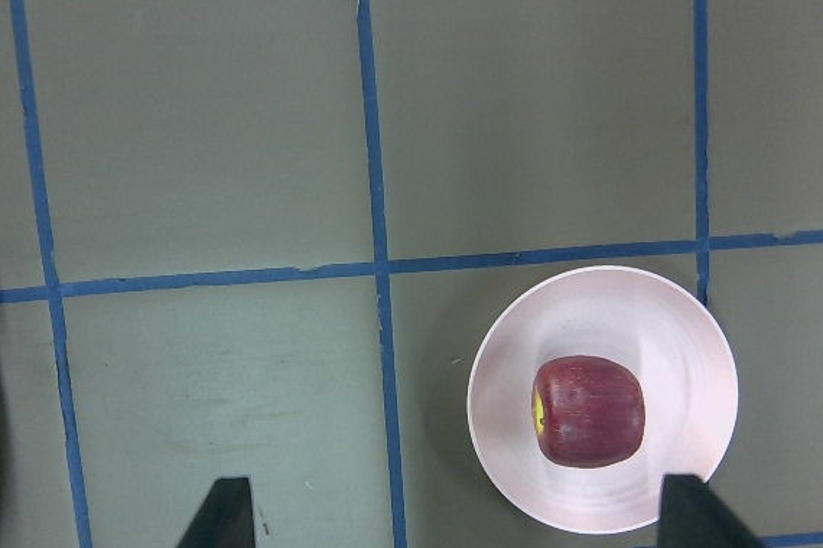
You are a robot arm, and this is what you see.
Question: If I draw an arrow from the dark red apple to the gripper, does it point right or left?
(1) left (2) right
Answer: 1

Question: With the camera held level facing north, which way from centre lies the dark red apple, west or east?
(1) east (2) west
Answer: 1

